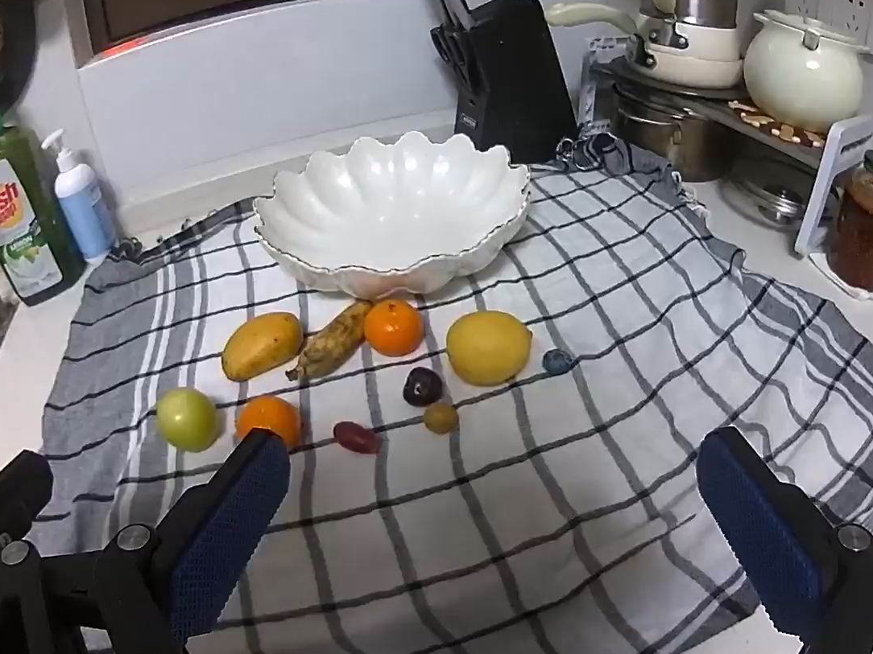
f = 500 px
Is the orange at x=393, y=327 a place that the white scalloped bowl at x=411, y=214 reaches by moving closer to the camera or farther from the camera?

closer

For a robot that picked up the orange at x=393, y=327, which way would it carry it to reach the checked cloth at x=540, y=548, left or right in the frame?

right

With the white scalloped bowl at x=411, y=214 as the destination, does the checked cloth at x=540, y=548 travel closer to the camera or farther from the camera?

farther

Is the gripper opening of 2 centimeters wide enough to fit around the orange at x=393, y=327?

nope

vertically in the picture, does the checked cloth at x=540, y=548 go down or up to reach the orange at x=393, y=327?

up

